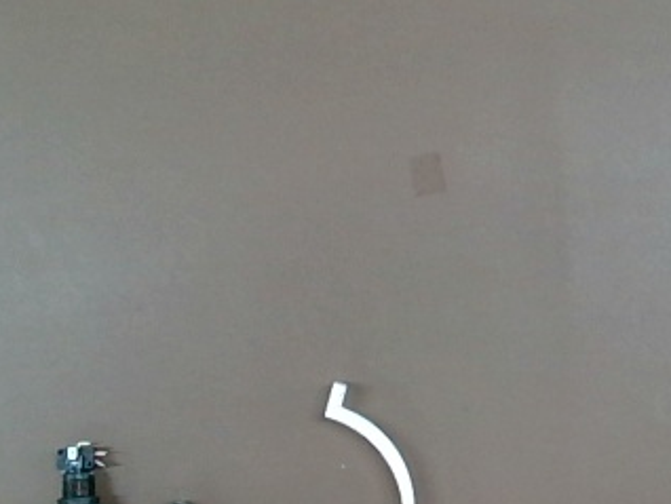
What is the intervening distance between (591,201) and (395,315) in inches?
6.48

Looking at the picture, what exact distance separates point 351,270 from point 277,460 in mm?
149

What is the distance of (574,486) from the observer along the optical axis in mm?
568

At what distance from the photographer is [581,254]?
0.582 meters

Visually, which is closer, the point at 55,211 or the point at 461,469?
the point at 461,469

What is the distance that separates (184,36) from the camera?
63.0 cm

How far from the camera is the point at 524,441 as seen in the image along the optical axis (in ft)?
1.887

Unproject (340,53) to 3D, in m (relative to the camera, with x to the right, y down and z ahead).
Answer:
(0.005, -0.142, 0.615)

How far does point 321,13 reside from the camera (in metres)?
0.619

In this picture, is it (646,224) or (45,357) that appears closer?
(646,224)

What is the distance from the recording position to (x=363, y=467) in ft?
1.928

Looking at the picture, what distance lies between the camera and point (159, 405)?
0.610 metres

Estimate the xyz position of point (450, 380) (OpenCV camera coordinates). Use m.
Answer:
(0.084, 0.094, 0.585)

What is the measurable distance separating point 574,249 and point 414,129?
145 mm

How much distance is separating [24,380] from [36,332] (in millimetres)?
37

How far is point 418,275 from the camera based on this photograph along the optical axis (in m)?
0.595

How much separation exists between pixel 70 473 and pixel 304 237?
241mm

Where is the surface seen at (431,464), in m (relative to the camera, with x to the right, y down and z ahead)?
(0.070, 0.156, 0.582)

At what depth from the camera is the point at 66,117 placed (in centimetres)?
63.6

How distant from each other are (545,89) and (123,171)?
0.313 metres
